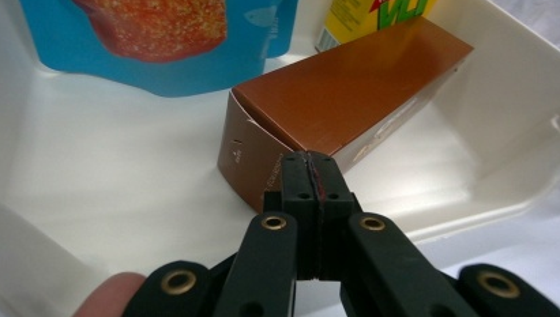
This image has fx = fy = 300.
How far from the camera would you say the brown box at column 342, row 104 is?
A. 3.0 inches
B. 4.8 inches
B
Who's closer to the camera, the surface at column 195, row 259 or the surface at column 500, row 45?
A. the surface at column 195, row 259
B. the surface at column 500, row 45
A
What is the depth value of the surface at column 398, row 166?
A. 2.0 inches
B. 7.7 inches
C. 1.0 inches
D. 3.9 inches
B
Which of the surface at column 337, row 268 and the surface at column 354, row 74 is at the front, depth-wise?
A. the surface at column 337, row 268
B. the surface at column 354, row 74
A
does the surface at column 75, row 95 sit further than 3 inches away from the lens
A. No
B. Yes
B
Tell me the distance between the brown box at column 342, row 104 and the surface at column 500, row 45.
A. 6.1 inches
B. 3.2 inches
A
For this image, is the surface at column 207, row 128 less than 5.2 inches away from the camera?
A. No
B. Yes
A
